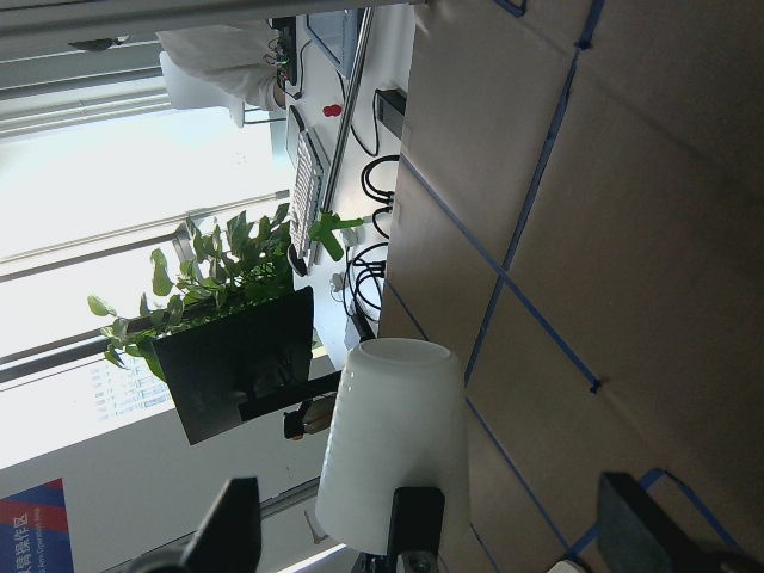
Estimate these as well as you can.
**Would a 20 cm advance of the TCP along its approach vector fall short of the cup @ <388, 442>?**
No

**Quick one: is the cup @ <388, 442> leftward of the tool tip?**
Yes

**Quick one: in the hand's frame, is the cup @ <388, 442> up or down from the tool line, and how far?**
2.0 cm down

